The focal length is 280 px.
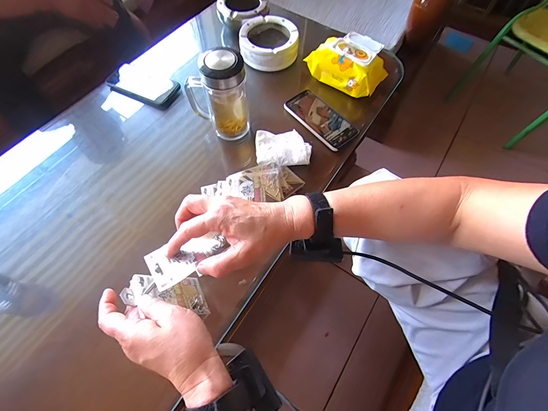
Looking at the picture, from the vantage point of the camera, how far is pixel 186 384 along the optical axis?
25.7cm

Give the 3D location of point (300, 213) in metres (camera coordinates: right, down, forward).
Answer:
(0.031, 0.009, 0.323)

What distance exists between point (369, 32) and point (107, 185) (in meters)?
0.94

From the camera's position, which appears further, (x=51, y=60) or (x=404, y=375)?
(x=51, y=60)

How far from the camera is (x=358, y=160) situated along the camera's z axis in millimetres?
1062

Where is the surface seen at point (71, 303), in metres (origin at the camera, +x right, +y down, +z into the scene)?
(-0.326, 0.159, 0.447)

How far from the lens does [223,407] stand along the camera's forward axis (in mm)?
242

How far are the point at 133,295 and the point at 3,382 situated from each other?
26.7cm

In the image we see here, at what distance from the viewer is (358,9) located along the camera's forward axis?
3.038 feet

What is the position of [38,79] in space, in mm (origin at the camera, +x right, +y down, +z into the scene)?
(-748, -399, 881)

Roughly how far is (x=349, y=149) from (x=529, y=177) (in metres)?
1.14

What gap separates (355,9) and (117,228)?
0.99 metres

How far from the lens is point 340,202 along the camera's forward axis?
328 mm

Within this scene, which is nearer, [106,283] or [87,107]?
[106,283]

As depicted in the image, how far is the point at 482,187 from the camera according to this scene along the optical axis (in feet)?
1.00

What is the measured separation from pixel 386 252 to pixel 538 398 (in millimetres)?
205

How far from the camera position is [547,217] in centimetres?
23.3

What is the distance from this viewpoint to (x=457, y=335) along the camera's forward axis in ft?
1.27

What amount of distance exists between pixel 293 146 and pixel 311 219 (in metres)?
0.25

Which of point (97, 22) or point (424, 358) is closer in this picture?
point (424, 358)

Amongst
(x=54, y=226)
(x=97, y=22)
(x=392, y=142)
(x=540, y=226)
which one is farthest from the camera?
(x=392, y=142)

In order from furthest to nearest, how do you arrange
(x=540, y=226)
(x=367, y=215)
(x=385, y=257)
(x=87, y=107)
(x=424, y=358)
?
(x=87, y=107) → (x=424, y=358) → (x=385, y=257) → (x=367, y=215) → (x=540, y=226)

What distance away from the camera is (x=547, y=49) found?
892 mm
